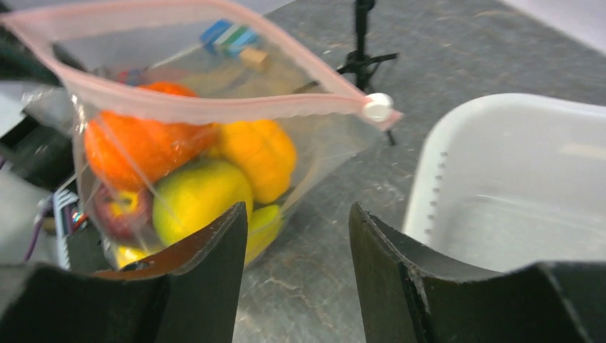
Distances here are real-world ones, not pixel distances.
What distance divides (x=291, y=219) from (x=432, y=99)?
281 millimetres

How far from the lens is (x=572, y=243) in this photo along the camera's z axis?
1.099 feet

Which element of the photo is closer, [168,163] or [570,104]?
[168,163]

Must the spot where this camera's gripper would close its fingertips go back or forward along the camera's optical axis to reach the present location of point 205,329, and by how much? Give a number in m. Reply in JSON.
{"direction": "back", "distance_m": 0.068}

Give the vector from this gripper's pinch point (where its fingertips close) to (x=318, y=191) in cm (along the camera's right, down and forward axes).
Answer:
(2.4, 0.8, 26.7)

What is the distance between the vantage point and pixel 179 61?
2.042 ft

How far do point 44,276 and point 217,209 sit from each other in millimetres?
177

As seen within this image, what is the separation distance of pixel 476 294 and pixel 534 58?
22.99 inches

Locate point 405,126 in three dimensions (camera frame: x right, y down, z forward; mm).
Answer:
(152, -68, 450)

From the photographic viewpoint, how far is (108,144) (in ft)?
0.60

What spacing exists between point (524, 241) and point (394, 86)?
27.8 centimetres

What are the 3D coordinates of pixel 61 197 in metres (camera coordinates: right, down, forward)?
(-0.373, 0.039, 0.474)

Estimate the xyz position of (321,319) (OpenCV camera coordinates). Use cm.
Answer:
(2.2, 16.1, 33.7)

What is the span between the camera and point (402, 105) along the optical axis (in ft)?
1.54

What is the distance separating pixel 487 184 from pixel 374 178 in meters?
0.13

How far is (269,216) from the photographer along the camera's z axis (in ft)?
0.86

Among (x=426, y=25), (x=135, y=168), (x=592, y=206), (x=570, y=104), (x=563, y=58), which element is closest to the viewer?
(x=135, y=168)

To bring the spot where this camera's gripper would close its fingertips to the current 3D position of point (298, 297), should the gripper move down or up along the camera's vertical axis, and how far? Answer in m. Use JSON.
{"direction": "down", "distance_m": 0.126}

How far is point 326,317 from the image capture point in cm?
33.7

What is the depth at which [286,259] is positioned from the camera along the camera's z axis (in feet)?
1.23

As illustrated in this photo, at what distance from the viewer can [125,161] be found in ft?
0.61

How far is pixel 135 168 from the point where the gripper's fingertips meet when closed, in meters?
0.11

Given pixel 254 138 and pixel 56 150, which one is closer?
pixel 254 138

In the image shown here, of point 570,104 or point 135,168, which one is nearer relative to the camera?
point 135,168

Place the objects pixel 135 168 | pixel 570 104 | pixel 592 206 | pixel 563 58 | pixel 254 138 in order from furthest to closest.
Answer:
pixel 563 58 > pixel 592 206 > pixel 570 104 > pixel 254 138 > pixel 135 168

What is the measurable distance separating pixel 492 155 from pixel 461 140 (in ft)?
0.23

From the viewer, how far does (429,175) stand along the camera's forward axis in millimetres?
244
